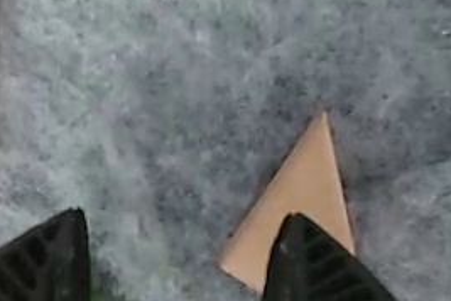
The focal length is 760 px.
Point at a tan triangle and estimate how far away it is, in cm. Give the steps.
Pixel: (306, 186)
Edge pixels: (267, 187), (354, 249)
Span in the image = sqrt((354 - 267)**2 + (249 - 187)**2) = 107 px
Physical span ~ 2.0 cm
Distance from the camera = focal length * physical span / span in the image = 760 * 2.0 / 107 = 14.2 cm
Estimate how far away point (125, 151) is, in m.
0.15
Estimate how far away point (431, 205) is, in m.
0.15
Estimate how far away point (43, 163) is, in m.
0.15
